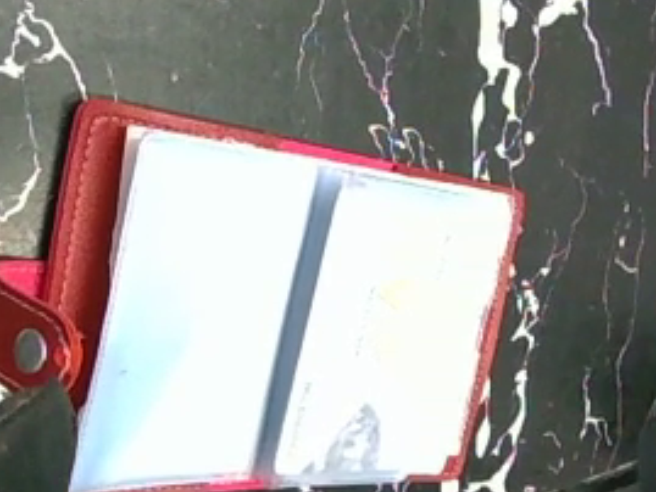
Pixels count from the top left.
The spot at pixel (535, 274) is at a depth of 34.7 centimetres.
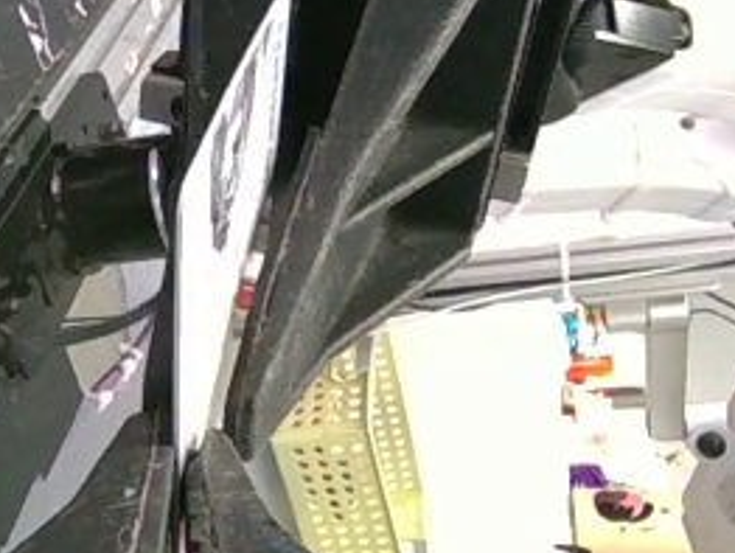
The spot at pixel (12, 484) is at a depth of 47.4 centimetres.
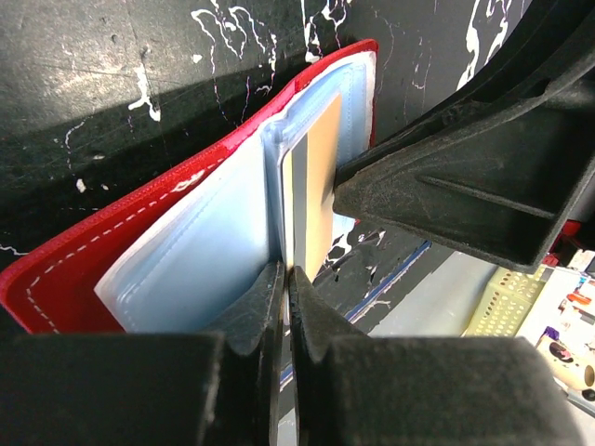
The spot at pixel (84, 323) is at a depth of 10.5 centimetres.
